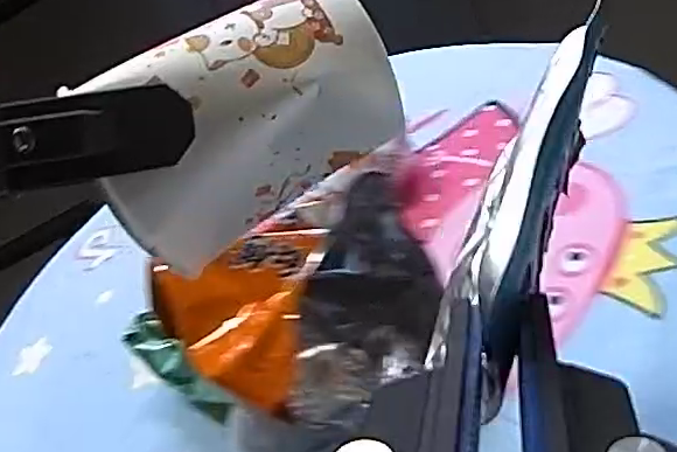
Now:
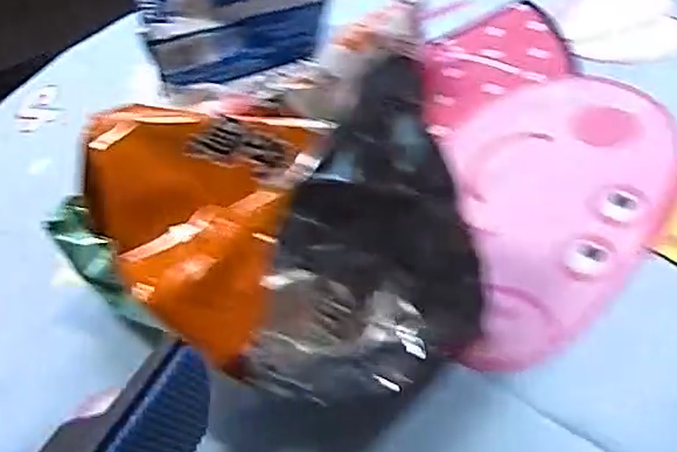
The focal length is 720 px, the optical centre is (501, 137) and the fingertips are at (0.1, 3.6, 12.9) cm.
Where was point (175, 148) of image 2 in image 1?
[220, 264]
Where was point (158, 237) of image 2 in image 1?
[214, 330]
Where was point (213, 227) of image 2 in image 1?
[253, 316]
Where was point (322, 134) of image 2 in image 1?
[324, 238]
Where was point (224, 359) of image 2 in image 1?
[272, 406]
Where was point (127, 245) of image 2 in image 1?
[192, 341]
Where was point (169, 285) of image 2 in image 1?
[226, 362]
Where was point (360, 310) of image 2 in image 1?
[376, 367]
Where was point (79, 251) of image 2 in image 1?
[155, 356]
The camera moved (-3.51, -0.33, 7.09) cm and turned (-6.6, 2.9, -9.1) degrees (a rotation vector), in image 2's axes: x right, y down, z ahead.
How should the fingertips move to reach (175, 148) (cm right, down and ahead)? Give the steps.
Same point in image 1: (220, 264)
Lens distortion: too large to triangulate
Depth by eye: about 21.1 cm
Right of the camera: about -10.3 cm
Down from the camera: about 0.4 cm
From the fingertips = (right, down, depth) - fingertips = (-10.3, 0.4, 21.1) - (0.1, 3.6, 12.9) = (-10.4, -3.2, 8.2) cm
Would closing now pinch that exact spot? no
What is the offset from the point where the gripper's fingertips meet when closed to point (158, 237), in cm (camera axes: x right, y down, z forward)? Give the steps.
Same point in image 1: (214, 330)
Lens distortion: too large to triangulate
Depth by eye: about 20.2 cm
Right of the camera: about -10.6 cm
Down from the camera: about 3.1 cm
From the fingertips = (right, down, depth) - fingertips = (-10.6, 3.1, 20.2) - (0.1, 3.6, 12.9) = (-10.7, -0.5, 7.3) cm
Would closing now pinch that exact spot? no
